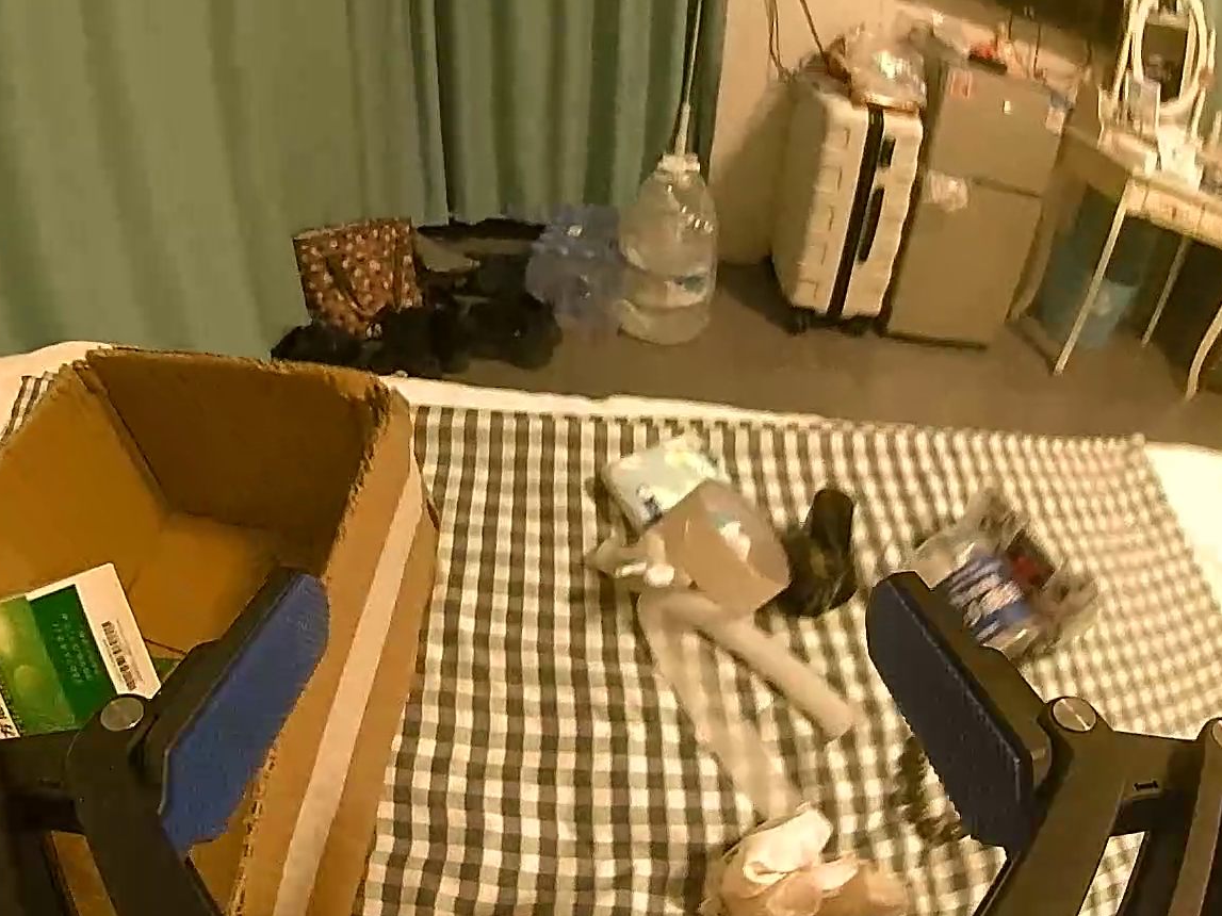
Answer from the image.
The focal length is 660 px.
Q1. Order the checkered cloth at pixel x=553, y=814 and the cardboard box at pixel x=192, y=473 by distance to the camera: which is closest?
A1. The checkered cloth, I think.

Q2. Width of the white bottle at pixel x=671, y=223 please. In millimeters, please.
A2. Probably around 228mm.

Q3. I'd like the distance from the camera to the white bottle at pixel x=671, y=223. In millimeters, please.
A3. The white bottle at pixel x=671, y=223 sits about 1462mm away.

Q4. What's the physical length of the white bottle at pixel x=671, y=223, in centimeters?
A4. Maybe 46.8cm.

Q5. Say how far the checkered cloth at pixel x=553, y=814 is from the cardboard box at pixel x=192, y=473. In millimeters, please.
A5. ~290mm

